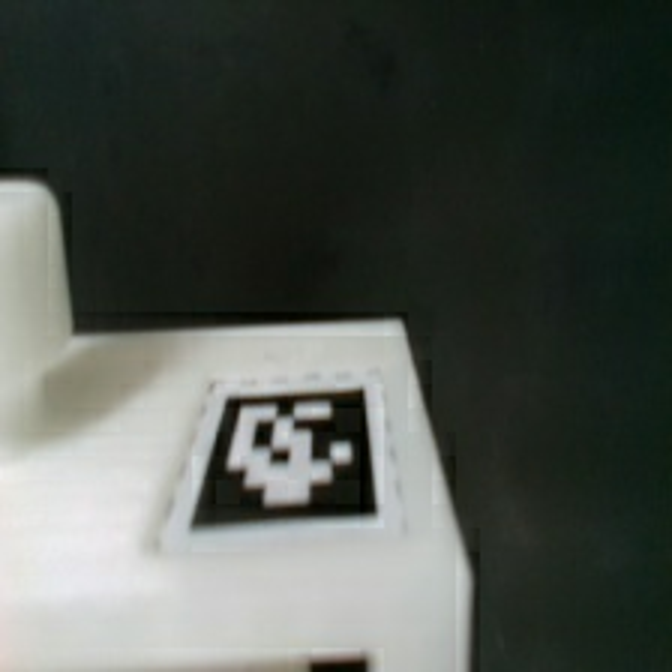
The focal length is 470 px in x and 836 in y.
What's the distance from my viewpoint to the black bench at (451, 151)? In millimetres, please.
~120 mm
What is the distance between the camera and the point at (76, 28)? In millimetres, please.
~114 mm
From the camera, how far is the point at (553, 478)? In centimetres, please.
~13.7 cm
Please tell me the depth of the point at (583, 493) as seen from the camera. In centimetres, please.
~13.8 cm
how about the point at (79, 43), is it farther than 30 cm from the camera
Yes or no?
No
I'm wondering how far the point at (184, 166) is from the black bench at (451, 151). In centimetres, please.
~6.7 cm
